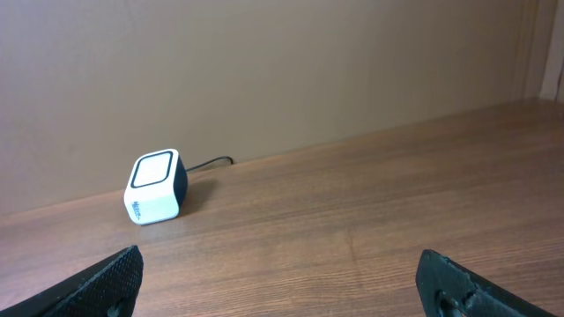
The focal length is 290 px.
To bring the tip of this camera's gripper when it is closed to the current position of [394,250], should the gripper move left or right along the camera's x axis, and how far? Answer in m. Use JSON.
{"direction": "right", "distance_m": 0.131}

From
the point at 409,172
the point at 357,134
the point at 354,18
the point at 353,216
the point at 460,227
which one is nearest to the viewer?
the point at 460,227

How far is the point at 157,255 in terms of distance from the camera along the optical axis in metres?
0.41

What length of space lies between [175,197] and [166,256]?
0.355ft

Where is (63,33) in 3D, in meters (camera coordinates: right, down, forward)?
(-0.396, -0.226, 0.517)

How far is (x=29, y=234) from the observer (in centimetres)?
56.7

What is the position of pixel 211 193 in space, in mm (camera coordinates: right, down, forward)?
(-130, 68, 545)

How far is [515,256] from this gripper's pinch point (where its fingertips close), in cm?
30.8

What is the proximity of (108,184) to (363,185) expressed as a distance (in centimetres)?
56.9

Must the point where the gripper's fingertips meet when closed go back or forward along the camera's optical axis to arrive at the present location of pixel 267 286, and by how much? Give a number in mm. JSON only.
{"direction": "forward", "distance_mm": 225}

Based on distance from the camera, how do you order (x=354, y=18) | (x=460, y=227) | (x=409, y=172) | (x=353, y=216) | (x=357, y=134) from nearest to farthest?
(x=460, y=227), (x=353, y=216), (x=409, y=172), (x=354, y=18), (x=357, y=134)

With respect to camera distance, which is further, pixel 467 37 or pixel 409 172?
pixel 467 37

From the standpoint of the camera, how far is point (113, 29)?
0.52m

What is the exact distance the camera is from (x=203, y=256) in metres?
0.39

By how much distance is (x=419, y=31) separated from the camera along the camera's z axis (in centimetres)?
53.8

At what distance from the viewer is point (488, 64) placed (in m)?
0.57

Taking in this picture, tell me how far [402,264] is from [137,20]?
57.0cm

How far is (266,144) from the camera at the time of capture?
629mm

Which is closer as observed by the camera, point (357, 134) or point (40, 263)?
point (40, 263)

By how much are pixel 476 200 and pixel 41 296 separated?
43.3 cm

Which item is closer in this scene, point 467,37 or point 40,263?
point 40,263

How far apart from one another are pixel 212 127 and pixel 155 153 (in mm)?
127

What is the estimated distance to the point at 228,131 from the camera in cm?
61.3

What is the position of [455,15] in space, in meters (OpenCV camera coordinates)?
(0.328, -0.265, 0.528)

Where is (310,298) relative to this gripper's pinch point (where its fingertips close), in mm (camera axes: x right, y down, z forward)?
(32, 110, 199)

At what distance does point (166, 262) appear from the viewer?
396 mm

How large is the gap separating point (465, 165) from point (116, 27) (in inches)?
25.24
